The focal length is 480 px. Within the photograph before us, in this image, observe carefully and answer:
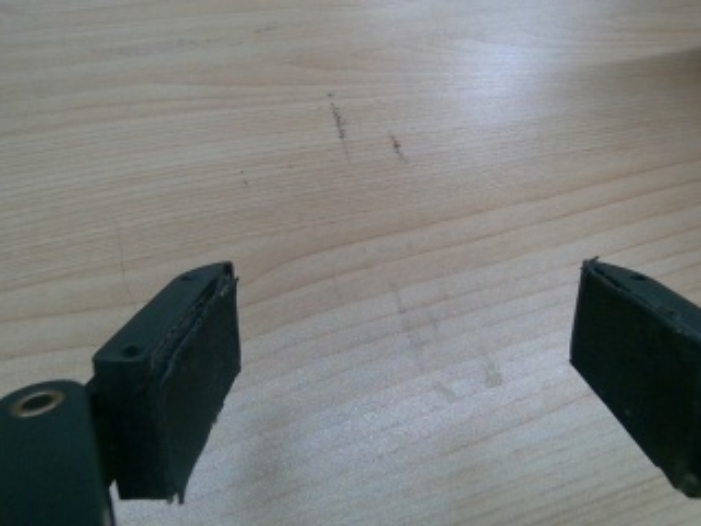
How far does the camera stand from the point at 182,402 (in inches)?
2.82

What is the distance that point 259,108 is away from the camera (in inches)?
8.76

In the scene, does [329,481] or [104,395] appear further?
[329,481]

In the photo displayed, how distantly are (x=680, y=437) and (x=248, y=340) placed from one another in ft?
0.394

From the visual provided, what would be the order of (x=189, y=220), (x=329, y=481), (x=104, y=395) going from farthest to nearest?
1. (x=189, y=220)
2. (x=329, y=481)
3. (x=104, y=395)

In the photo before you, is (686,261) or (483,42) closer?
(686,261)

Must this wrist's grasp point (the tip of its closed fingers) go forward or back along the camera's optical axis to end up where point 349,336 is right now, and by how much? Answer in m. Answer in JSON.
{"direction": "forward", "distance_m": 0.050}

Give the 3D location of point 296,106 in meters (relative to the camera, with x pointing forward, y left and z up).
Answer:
(0.225, 0.025, 0.074)

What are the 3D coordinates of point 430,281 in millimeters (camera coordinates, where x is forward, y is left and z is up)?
(180, -30, -7)

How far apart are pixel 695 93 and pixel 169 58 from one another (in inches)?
10.88

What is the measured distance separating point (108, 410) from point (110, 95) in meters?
0.196

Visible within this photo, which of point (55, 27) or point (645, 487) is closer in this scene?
point (645, 487)

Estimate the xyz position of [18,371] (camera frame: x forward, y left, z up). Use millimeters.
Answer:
(142, 99, -32)

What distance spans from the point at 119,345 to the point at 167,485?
0.022m

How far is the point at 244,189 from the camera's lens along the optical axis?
0.641 feet

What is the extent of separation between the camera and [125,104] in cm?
21.6

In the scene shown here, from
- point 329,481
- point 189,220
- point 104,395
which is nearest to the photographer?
point 104,395

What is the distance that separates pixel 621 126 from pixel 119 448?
0.255 meters

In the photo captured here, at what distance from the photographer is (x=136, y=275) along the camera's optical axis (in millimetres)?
167

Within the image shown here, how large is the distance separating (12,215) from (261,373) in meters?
0.111

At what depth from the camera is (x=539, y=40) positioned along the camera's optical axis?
266mm

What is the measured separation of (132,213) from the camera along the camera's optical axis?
0.182 meters

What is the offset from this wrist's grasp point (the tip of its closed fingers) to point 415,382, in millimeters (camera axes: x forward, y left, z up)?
(43, -10, -32)

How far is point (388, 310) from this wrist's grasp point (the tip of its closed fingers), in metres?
0.059

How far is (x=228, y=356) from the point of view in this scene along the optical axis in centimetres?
9.1

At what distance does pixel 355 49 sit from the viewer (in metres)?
0.251

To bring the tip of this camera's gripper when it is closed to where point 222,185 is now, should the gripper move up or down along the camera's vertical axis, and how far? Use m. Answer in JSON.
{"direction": "up", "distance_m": 0.039}
